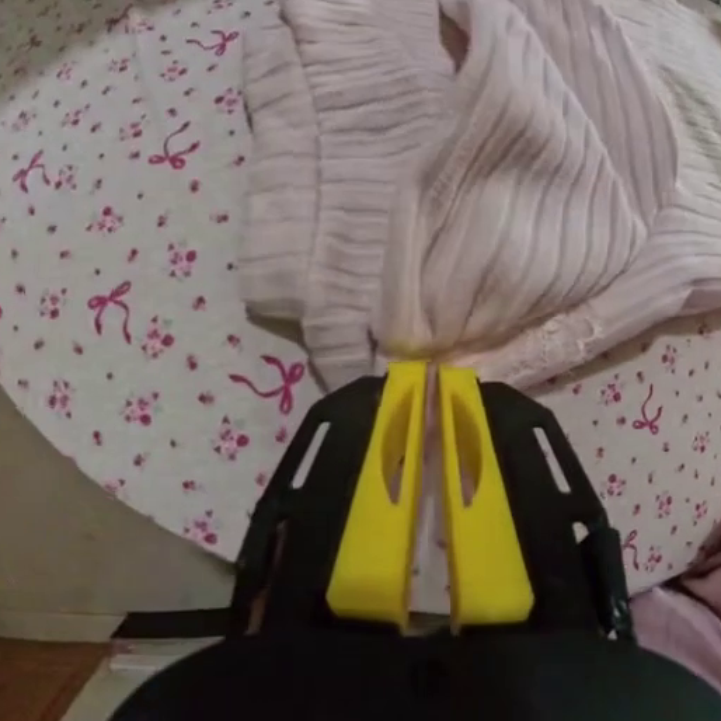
the spot at (x=683, y=638) camera range: 17.0 cm
measured depth of the spot at (x=143, y=435): 17.7 cm
greater camera distance (the spot at (x=305, y=554), the spot at (x=171, y=479)): The spot at (x=171, y=479)
camera-to-spot at (x=645, y=540) distance: 19.9 cm
spatial distance the spot at (x=305, y=554) to the spot at (x=645, y=540): 25.0 cm
d(the spot at (x=143, y=435), the spot at (x=188, y=103)): 18.3 cm
point-to-point distance the spot at (x=515, y=335)–the spot at (x=683, y=638): 25.6 cm
camera range to the spot at (x=515, y=335): 17.7 cm
